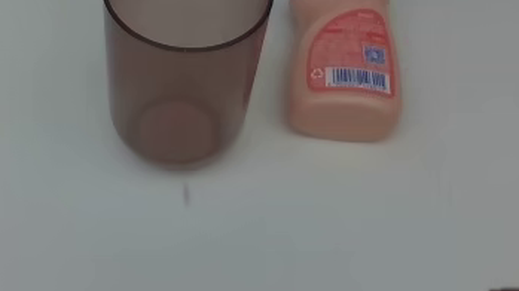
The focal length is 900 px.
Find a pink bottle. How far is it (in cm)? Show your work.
Position in the image: (344, 95)
Edges: (296, 49), (394, 49)
Size in pixels = 394 - 296 = 98 px
Physical size ≈ 4.7 cm
Distance from the camera = focal length · physical size / size in pixels = 900 · 4.7 / 98 = 43.2 cm
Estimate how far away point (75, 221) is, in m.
0.402
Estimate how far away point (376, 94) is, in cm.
41.6
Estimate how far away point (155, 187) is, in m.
0.415
